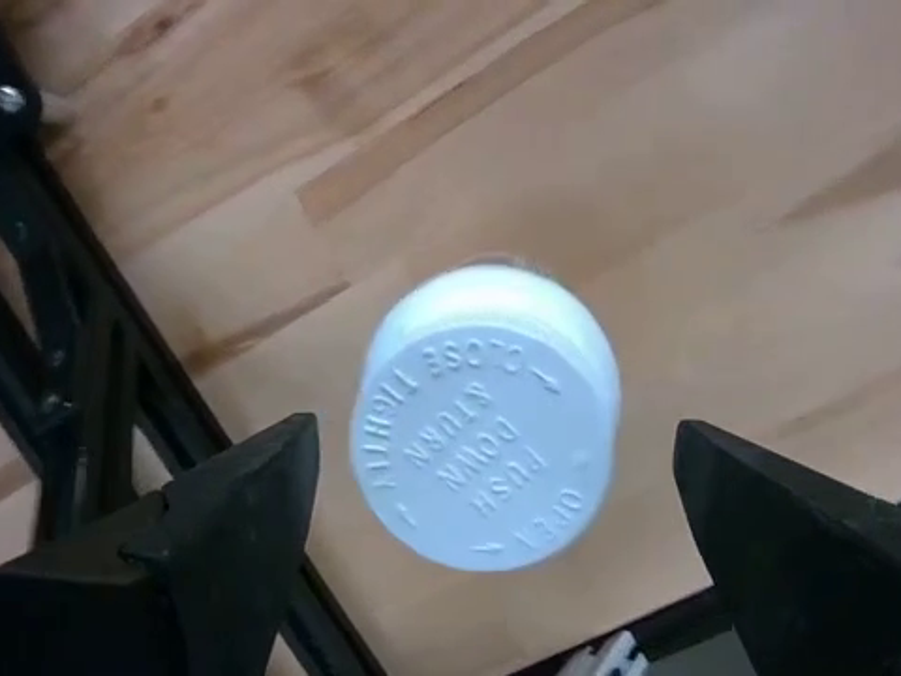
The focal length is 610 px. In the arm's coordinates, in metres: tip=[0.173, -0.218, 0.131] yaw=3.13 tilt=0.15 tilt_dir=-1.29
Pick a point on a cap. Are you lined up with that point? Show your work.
Cap: pixel (490, 397)
Going straight down, the gripper lands at: (505, 440)
Gap right in the image ~ -0.003 m
Gap up in the image ~ 0.008 m
Image right, in the arm's axes = (cos(yaw), sin(yaw)) = (cos(3.13), sin(3.13)) = (-1.000, 0.012)
Image up, in the arm's axes = (-sin(yaw), cos(yaw)) = (-0.012, -1.000)
Move = gap right * image right + gap up * image up = -0.003 * (-1.000, 0.012) + 0.008 * (-0.012, -1.000) = (0.003, -0.008) m
New position = tip + move = (0.173, -0.218) + (0.003, -0.008) = (0.176, -0.226) m
Distance to move = sqrt(0.003**2 + (-0.008)**2) = 0.009 m
Lined up (within 0.02 m)? 0.009 < 0.02, so yes
